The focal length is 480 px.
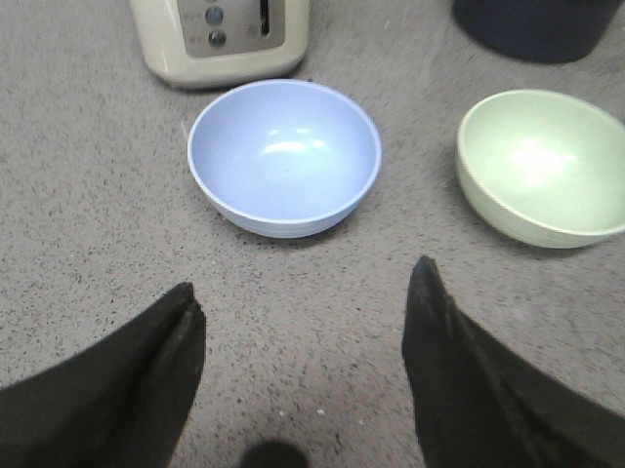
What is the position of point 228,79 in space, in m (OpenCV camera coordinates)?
(-0.074, -0.118, 0.422)

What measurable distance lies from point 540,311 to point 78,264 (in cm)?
31.8

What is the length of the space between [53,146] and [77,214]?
0.075 meters

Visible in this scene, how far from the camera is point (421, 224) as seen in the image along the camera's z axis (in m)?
0.368

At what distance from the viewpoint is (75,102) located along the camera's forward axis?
424mm

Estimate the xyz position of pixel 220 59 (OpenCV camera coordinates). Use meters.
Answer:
(-0.077, -0.129, 0.403)

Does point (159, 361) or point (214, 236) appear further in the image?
point (214, 236)

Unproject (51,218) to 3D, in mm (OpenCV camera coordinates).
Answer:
(-191, 3, 354)

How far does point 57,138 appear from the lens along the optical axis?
1.307 ft

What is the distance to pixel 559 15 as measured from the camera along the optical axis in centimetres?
44.3

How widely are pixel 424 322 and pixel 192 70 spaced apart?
356mm

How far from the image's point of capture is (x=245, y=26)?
38.6cm

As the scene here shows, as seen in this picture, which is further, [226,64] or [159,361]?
[226,64]

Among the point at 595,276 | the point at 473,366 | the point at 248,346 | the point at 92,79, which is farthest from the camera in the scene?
the point at 92,79

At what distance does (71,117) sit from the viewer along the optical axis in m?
0.413

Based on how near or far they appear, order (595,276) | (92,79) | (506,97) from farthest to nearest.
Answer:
(92,79) > (506,97) > (595,276)

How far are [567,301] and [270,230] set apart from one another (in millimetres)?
212

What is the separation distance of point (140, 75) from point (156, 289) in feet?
0.731

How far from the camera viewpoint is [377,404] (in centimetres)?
29.2

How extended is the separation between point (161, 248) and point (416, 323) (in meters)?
0.270

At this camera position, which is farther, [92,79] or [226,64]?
[92,79]

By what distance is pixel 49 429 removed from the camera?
0.199 feet

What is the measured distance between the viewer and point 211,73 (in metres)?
0.411
